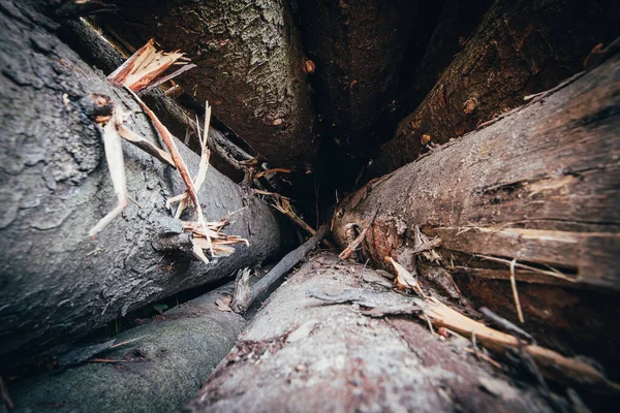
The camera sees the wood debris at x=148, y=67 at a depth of 20.9 in.
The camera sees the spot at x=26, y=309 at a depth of 14.7 in.
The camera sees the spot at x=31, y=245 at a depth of 14.4 in.
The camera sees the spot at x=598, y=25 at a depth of 16.2 in.
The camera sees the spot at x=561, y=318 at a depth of 14.0 in.
